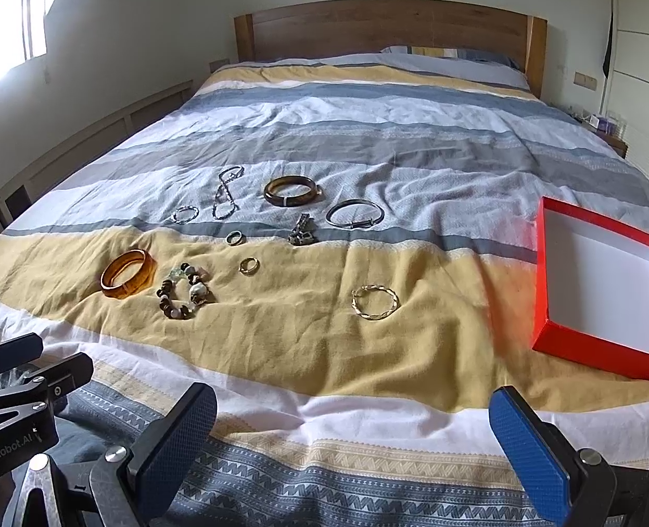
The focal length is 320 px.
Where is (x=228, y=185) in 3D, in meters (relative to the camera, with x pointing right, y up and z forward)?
(-0.150, 0.122, 0.475)

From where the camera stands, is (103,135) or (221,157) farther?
(103,135)

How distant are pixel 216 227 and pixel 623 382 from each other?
1.533ft

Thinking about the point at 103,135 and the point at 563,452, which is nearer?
the point at 563,452

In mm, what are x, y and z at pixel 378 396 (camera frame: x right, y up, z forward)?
(35, -90, 201)

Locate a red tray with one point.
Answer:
[548,278]

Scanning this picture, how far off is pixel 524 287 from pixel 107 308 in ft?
1.403

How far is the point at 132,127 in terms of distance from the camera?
1574 mm

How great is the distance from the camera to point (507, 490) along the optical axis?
5.14 inches

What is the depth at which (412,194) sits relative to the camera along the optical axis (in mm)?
409

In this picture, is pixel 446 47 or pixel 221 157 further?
pixel 446 47

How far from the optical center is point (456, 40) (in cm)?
137.7

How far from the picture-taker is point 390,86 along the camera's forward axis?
1123 millimetres

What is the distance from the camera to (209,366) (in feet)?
0.765

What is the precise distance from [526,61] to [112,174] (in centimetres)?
200.8

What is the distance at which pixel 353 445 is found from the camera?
0.170 m

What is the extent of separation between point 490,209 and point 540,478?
37.0 centimetres

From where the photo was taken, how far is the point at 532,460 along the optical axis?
0.060 meters
